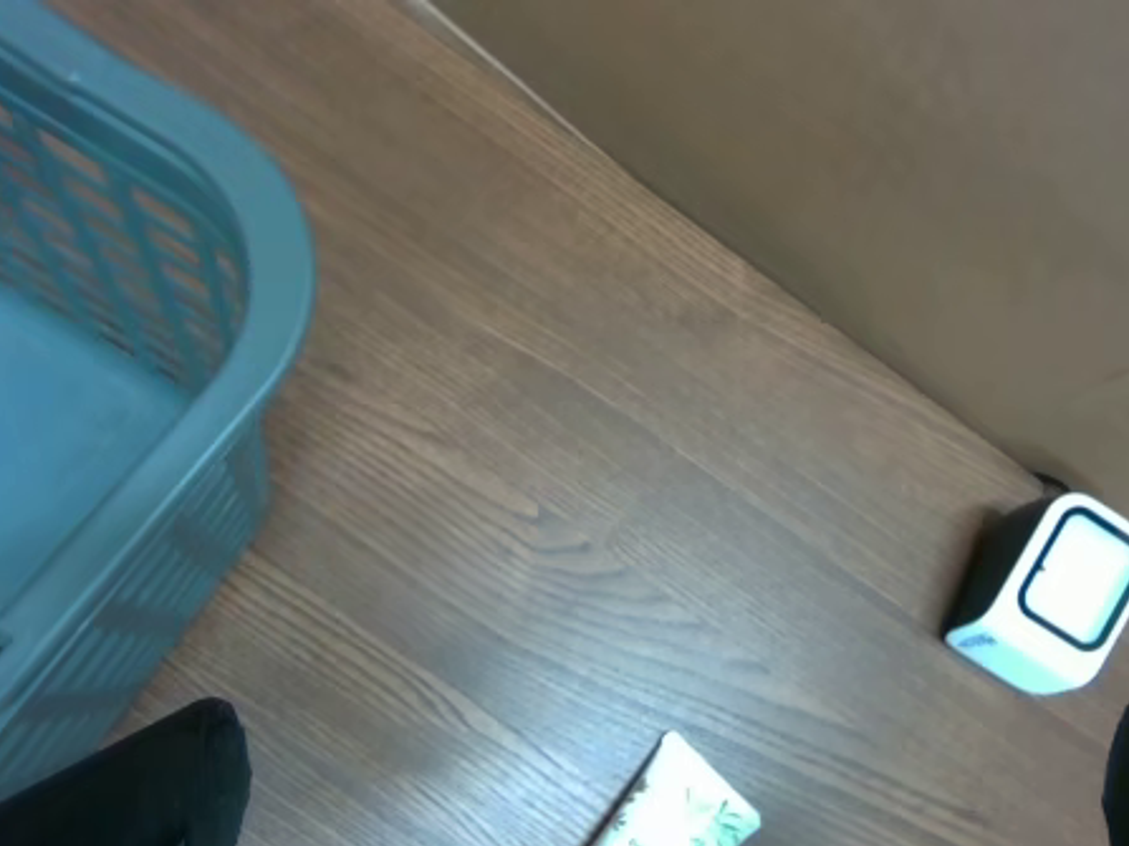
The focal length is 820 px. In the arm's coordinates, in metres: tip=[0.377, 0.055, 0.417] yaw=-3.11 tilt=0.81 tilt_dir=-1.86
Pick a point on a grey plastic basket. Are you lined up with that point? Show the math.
Grey plastic basket: at (79, 223)
Spot straight below the gripper: (431, 718)
Gap right in the picture ≈ -0.169 m
Gap up in the picture ≈ 0.192 m
Picture right, in the arm's axes = (cos(yaw), sin(yaw)) = (cos(-3.11), sin(-3.11)) = (-1.000, -0.032)
Picture up, in the arm's axes = (-sin(yaw), cos(yaw)) = (0.032, -1.000)
Move = gap right * picture right + gap up * picture up = -0.169 * (-1.000, -0.032) + 0.192 * (0.032, -1.000) = (0.175, -0.187) m
Goal = tip + move = (0.377, 0.055) + (0.175, -0.187) = (0.552, -0.132) m
Length of the move = sqrt(0.175^2 + (-0.187)^2) = 0.256 m
Lined up (within 0.02 m)? 0.256 >= 0.02, so no
